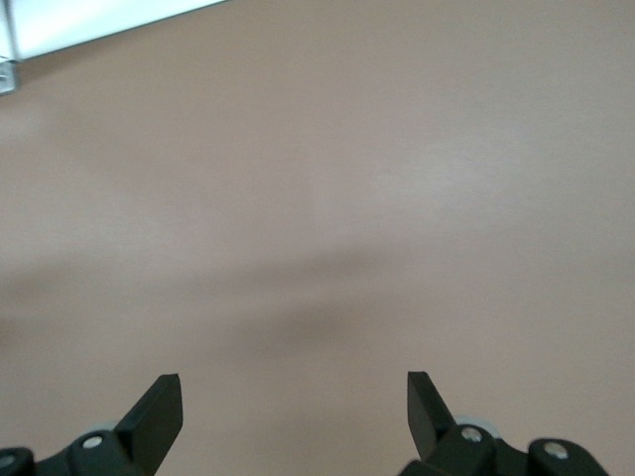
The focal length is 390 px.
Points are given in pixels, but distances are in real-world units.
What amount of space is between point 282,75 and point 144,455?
45.3cm

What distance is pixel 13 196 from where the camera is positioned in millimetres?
567

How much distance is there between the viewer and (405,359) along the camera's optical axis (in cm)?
47.7

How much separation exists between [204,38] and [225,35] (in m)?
0.029

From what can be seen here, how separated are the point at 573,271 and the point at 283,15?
0.462m

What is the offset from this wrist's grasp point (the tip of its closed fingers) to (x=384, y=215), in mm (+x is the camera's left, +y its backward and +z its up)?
(-90, -306, 89)

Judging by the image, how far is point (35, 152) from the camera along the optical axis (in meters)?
0.555

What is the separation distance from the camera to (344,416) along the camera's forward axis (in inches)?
19.57

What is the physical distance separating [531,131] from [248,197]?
34.6 centimetres

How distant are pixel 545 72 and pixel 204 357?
549mm

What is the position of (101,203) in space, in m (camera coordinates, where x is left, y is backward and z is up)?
(0.309, -0.540, 0.051)

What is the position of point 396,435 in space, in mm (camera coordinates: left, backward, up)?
(-97, -486, -250)

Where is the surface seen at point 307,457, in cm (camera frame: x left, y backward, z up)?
(1.7, -51.0, -29.2)

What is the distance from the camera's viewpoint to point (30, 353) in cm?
58.0

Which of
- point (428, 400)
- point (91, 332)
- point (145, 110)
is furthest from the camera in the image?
point (91, 332)

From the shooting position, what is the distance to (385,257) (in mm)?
473

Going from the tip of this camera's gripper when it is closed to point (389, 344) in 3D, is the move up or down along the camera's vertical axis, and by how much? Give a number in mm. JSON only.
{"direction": "down", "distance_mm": 72}

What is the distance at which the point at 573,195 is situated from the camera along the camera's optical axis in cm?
42.9

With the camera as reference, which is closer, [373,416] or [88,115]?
[373,416]

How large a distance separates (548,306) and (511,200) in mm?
131

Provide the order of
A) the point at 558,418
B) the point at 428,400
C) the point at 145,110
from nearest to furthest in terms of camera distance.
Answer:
the point at 428,400 < the point at 558,418 < the point at 145,110

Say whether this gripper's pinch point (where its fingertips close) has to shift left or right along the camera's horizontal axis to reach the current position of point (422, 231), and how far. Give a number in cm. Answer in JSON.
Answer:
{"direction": "right", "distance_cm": 13.4}

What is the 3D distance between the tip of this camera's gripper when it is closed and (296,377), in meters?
0.364

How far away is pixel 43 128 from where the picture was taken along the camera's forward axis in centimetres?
54.9

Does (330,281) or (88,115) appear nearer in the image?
(330,281)

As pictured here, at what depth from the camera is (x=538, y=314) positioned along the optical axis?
0.445 m

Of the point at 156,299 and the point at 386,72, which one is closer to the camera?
the point at 386,72
